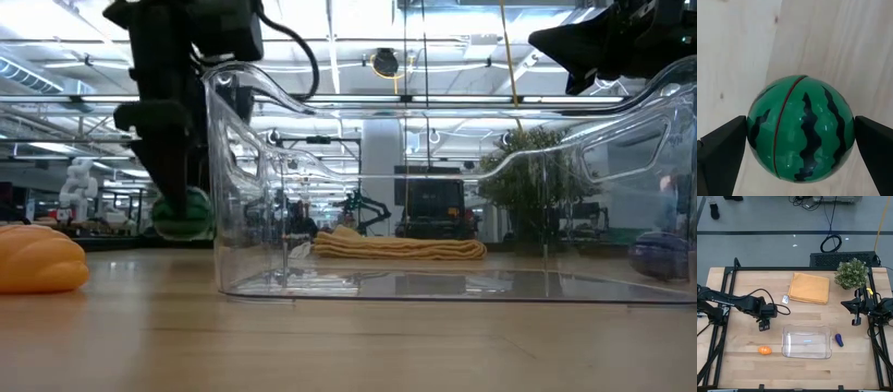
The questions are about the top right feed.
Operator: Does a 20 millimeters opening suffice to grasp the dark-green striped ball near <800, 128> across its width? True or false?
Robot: false
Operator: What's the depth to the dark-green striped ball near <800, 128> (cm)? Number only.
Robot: 8.8
